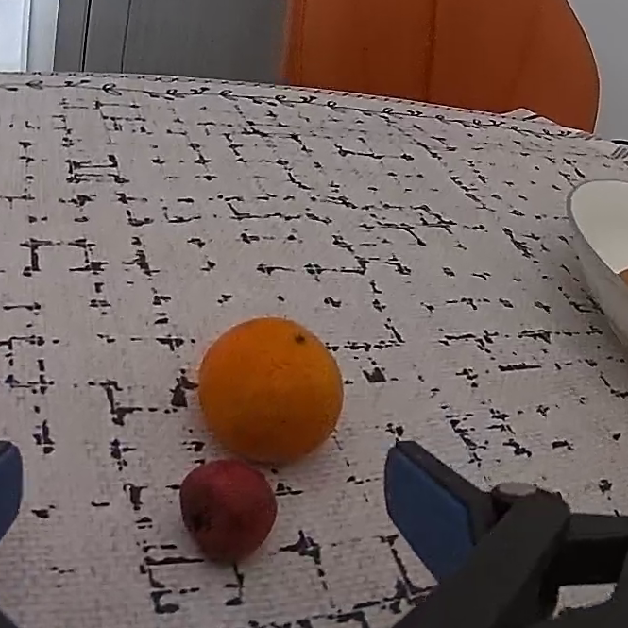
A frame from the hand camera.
Which is the more distant of the small red fruit and the orange chair?
The orange chair.
Measure the straight-line distance from the small red fruit at pixel (228,510) to the orange chair at pixel (436,9).
78.2 centimeters.
Grasp planning: width of the small red fruit?
2.3 centimeters.
